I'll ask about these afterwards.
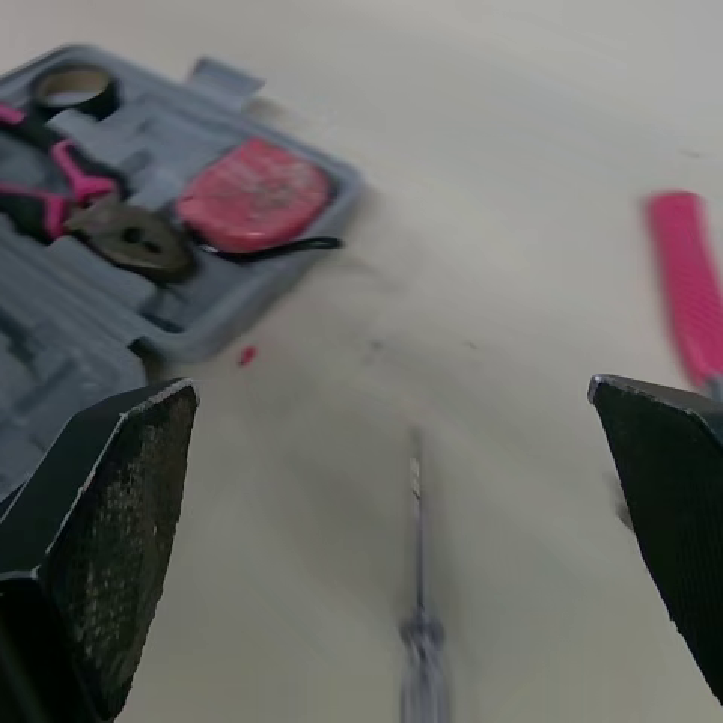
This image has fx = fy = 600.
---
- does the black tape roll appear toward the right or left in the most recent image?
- left
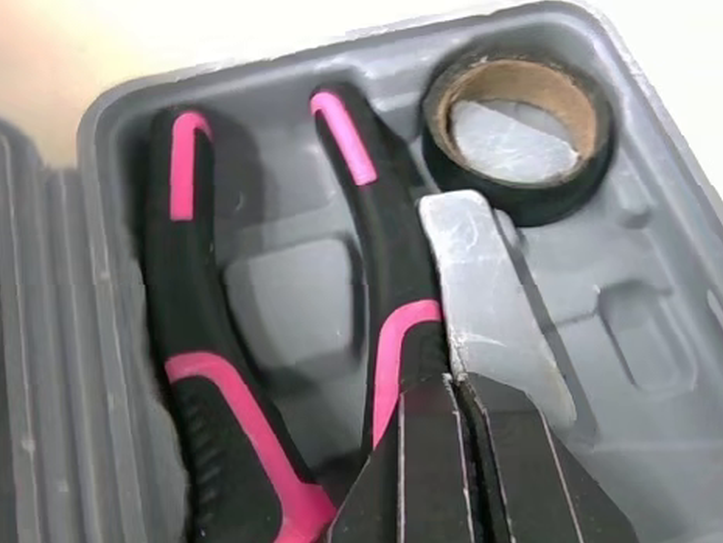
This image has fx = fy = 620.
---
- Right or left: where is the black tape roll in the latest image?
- right
